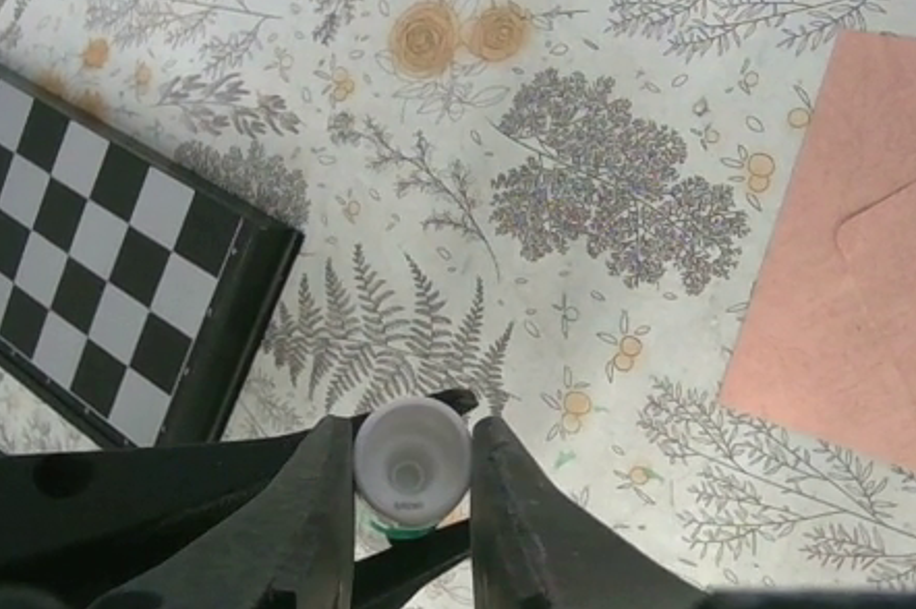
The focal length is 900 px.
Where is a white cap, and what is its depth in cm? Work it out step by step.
Position in the image: (413, 440)
Opposite edges: (412, 398), (412, 527)
Span in the image = 527 − 398 = 129 px
Actual span ≈ 2.0 cm
Depth = focal length × actual span ÷ span in the image = 900 × 2.0 ÷ 129 = 14.0 cm
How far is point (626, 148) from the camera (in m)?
0.408
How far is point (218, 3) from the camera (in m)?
0.518
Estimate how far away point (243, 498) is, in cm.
15.9
